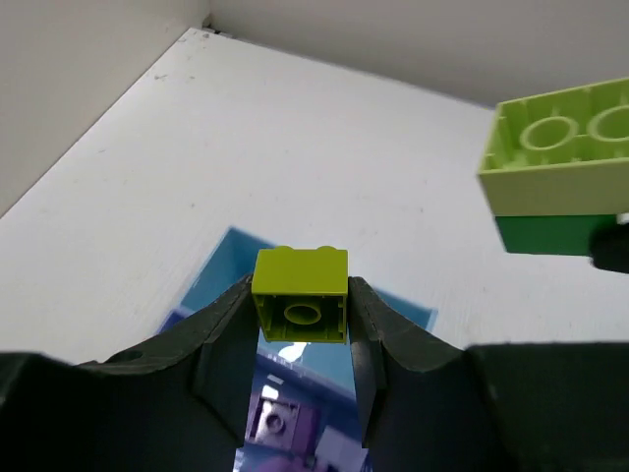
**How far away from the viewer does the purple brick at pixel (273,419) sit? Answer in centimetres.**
27.2

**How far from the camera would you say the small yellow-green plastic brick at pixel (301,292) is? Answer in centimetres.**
12.4

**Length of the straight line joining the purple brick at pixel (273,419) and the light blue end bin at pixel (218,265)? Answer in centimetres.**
11.9

